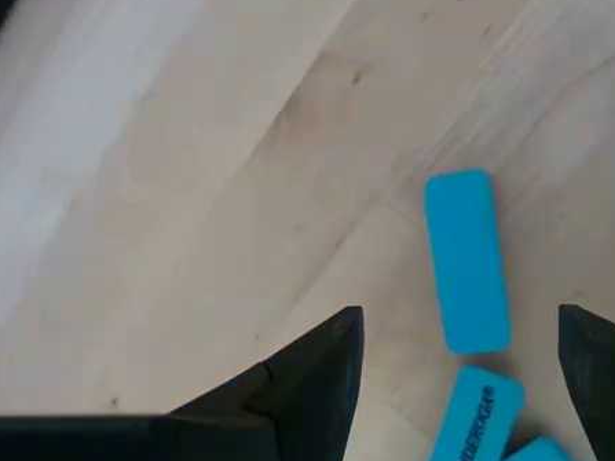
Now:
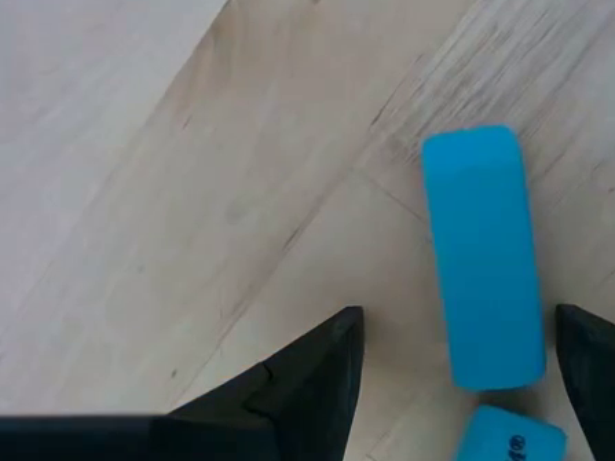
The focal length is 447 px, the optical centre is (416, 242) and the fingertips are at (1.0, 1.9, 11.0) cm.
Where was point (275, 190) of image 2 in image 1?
[326, 214]
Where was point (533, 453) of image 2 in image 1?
[499, 399]
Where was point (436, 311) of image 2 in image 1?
[434, 299]
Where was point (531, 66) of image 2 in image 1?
[502, 129]
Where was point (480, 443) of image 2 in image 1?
[464, 393]
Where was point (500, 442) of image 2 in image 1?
[476, 390]
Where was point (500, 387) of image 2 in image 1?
[479, 351]
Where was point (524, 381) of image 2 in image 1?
[496, 348]
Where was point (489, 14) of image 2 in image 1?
[474, 93]
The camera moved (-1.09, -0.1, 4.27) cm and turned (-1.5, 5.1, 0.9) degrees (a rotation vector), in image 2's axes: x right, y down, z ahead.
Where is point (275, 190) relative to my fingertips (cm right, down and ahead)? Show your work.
Match in image 1: (326, 214)
Lens distortion: small
Without the rotation = (326, 214) rotated by (1.5, -5.1, -0.9) degrees = (283, 203)
Parallax in y = 203 − 190 = 13 px
Pixels from centre = 203 − 242 = -39 px
Depth = (focal length × move down − pixels from centre × move ahead) / parallax = (447 × (-0.1) − (-39) × 4.27) / 13 = (-44.7 − (-166.53)) / 13 = 121.83 / 13 = 9.4 cm
Right of the camera = (x − centre x) × depth / focal length = (275 − 416) × 9.4 / 447 = -3.0 cm
Down from the camera = (y − centre y) × depth / focal length = (190 − 242) × 9.4 / 447 = -1.1 cm
Offset = (right, down, depth) − fingertips = (-3.0, -1.1, 9.4) − (1.0, 1.9, 11.0) = (-4.0, -3.0, -1.6) cm
Between the fingers? no
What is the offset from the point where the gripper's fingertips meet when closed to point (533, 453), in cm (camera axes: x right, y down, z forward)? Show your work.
Match in image 1: (499, 399)
Lens distortion: small
Without the rotation = (499, 399) rotated by (1.5, -5.1, -0.9) degrees = (460, 383)
Parallax in x = 460 − 533 = -73 px
Pixels from centre = 460 − 416 = 44 px
Depth = (focal length × move right − pixels from centre × move ahead) / parallax = (447 × (-1.09) − 44 × 4.27) / (-73) = (-487.23 − 187.88) / (-73) = -675.11 / (-73) = 9.2 cm
Right of the camera = (x − centre x) × depth / focal length = (533 − 416) × 9.2 / 447 = 2.4 cm
Down from the camera = (y − centre y) × depth / focal length = (453 − 242) × 9.2 / 447 = 4.3 cm
Offset = (right, down, depth) − fingertips = (2.4, 4.3, 9.2) − (1.0, 1.9, 11.0) = (1.4, 2.4, -1.8) cm
Between the fingers? maybe
